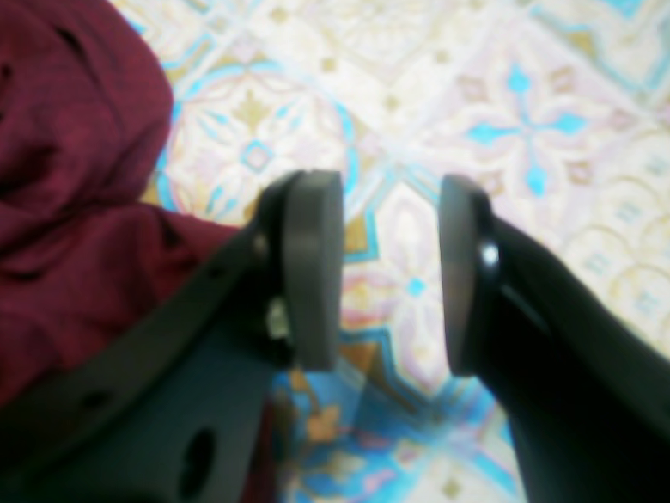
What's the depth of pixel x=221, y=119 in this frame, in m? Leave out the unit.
0.210
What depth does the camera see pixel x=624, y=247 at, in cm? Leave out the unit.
20.3
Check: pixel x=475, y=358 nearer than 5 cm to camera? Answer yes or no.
No
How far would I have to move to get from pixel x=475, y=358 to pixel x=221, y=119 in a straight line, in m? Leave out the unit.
0.160
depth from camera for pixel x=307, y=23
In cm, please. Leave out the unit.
21.5
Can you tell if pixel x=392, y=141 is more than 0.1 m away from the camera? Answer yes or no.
Yes
